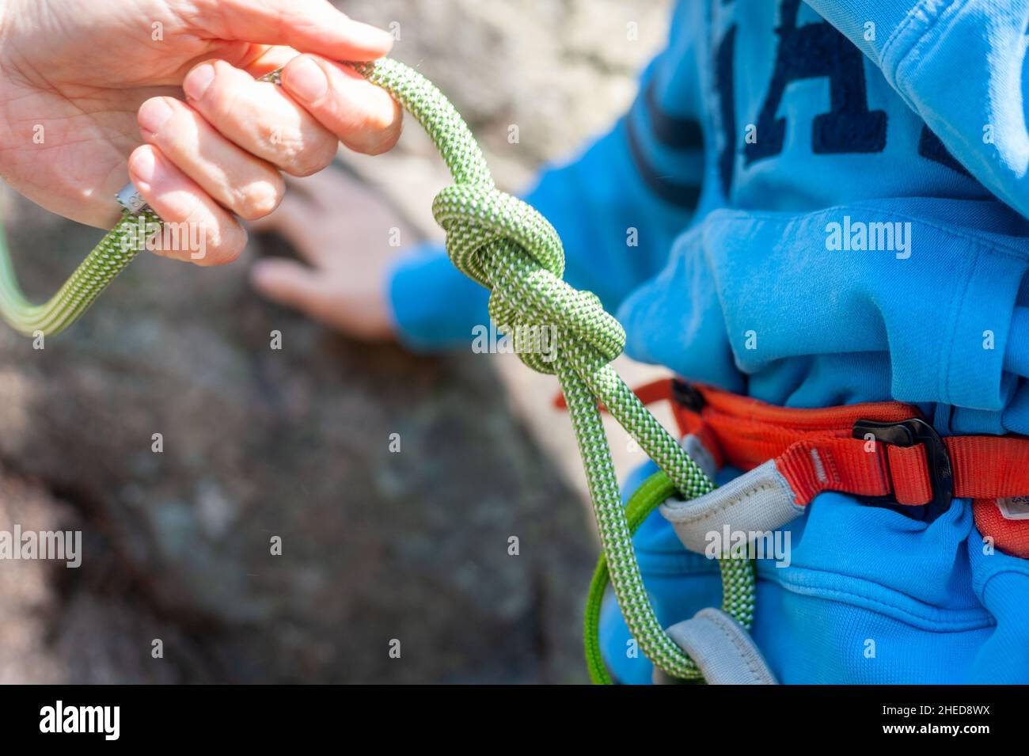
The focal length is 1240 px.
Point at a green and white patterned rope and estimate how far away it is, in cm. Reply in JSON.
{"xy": [577, 363], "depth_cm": 45.1}
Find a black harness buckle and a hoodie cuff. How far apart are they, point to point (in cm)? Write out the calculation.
Black harness buckle: pixel (932, 457), depth ~ 42.4 cm
Hoodie cuff: pixel (433, 302), depth ~ 71.4 cm
Gap in the image plane ~ 20.2 cm
Depth gap = 71.4 - 42.4 = 29.0 cm
Distance = sqrt(gap in the image plane**2 + depth gap**2) = sqrt(20.2**2 + 29.0**2) = 35.3 cm
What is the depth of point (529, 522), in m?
0.804
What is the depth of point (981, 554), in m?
0.417
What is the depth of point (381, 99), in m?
0.463
